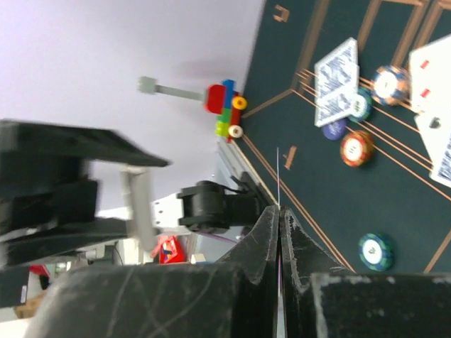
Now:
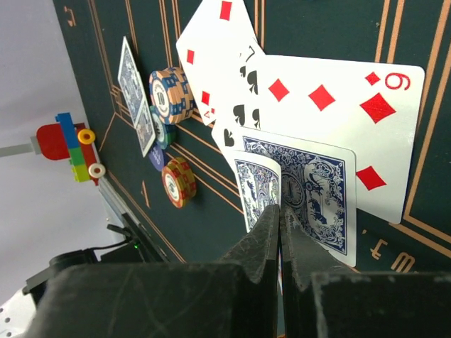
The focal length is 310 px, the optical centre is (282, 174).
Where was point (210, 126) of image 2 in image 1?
[418, 113]
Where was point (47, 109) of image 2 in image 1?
[216, 74]
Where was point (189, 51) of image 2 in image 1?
[426, 61]
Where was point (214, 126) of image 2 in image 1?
[422, 113]
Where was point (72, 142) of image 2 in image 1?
[227, 103]
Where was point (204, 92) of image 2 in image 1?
[426, 89]
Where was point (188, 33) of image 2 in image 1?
[432, 48]
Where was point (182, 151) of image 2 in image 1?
[369, 127]
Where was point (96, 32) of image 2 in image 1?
[311, 29]
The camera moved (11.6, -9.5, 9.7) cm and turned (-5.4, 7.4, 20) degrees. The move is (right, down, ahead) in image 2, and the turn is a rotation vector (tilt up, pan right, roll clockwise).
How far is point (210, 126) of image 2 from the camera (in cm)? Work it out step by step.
Same point in image 1: (418, 113)
Lens distortion: small
With the camera's turn undone = (418, 113) rotated by (5.4, -7.4, -20) degrees = (343, 50)
Disparity in x = 343 - 210 = 133 px
Pixels from centre = 343 - 282 = 61 px
Depth = (focal length × move right - pixels from centre × move ahead) / disparity = (310 × 11.6 - 61 × 9.7) / 133 = (3596 - 591.7) / 133 = 3004.3 / 133 = 22.6 cm
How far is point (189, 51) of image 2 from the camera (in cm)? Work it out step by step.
Same point in image 1: (426, 61)
Lens distortion: small
With the camera's turn undone = (426, 61) rotated by (5.4, -7.4, -20) degrees = (334, -4)
Disparity in x = 334 - 189 = 145 px
Pixels from centre = 334 - 282 = 52 px
Depth = (focal length × move right - pixels from centre × move ahead) / disparity = (310 × 11.6 - 52 × 9.7) / 145 = (3596 - 504.4) / 145 = 3091.6 / 145 = 21.3 cm
